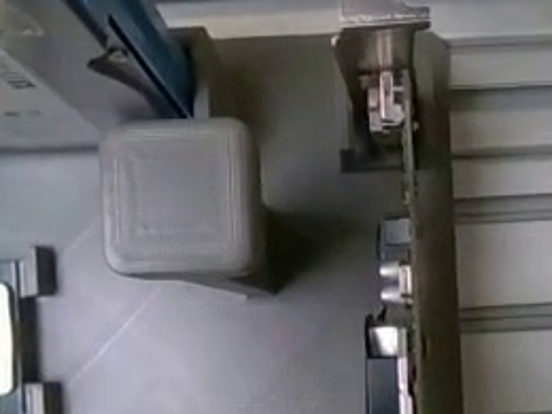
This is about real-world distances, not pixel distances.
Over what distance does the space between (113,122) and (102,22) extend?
0.076m

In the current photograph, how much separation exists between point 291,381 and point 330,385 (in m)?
0.013

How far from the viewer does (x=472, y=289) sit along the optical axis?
294 mm

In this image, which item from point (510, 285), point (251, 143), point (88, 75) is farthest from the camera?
point (510, 285)

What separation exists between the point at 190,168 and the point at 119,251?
0.066 feet

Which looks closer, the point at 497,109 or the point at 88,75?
the point at 88,75

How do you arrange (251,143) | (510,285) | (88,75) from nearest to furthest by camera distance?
(251,143)
(88,75)
(510,285)

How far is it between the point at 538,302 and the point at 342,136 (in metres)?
0.091

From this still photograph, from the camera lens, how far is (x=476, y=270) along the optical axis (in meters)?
0.295

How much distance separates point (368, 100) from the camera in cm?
24.5

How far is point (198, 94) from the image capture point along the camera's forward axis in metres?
0.270

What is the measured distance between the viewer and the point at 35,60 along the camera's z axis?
0.715 feet

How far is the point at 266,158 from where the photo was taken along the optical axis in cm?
30.1

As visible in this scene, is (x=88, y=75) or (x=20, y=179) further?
(x=20, y=179)

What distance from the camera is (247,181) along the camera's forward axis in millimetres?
161

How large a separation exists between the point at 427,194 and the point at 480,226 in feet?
0.086

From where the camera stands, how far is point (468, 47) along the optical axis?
1.005 ft

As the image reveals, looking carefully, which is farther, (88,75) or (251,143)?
(88,75)

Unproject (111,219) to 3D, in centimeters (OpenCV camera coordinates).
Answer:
(-3.0, 0.3, 16.2)

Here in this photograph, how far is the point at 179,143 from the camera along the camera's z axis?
0.161 metres

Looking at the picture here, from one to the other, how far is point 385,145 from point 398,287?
80mm

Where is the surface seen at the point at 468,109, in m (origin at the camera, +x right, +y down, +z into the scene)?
(0.069, -0.035, 0.303)

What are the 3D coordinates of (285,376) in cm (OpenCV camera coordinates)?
(0.3, 5.9, 29.1)
